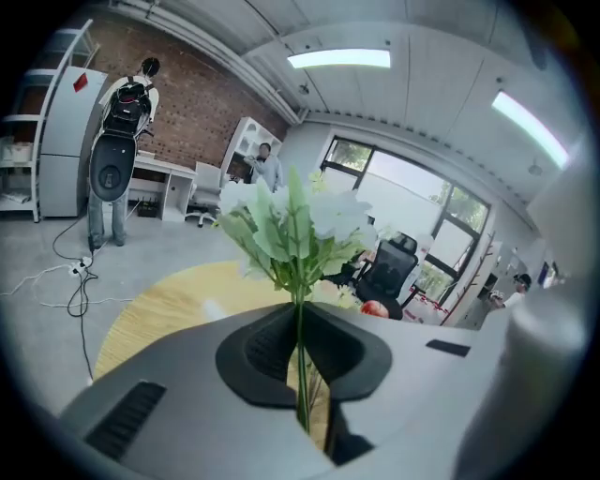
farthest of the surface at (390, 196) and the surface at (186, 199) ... surface at (390, 196)
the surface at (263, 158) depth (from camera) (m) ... 2.2
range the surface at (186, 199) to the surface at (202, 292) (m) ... 2.1
